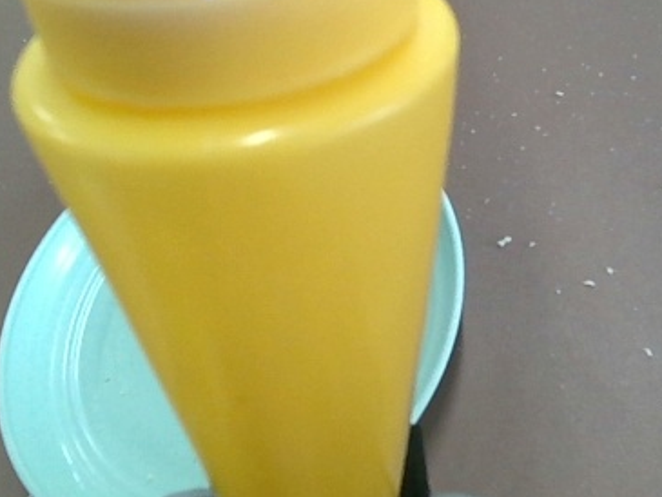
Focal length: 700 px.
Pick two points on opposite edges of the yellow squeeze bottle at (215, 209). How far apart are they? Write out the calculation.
Physical size ≈ 3.5 cm
Edges: (75, 214), (439, 202)
Size in the image = sqrt((439 - 75)^2 + (214 - 202)^2) = 364 px
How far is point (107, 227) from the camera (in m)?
0.062
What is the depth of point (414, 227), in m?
0.071
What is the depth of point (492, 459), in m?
0.249
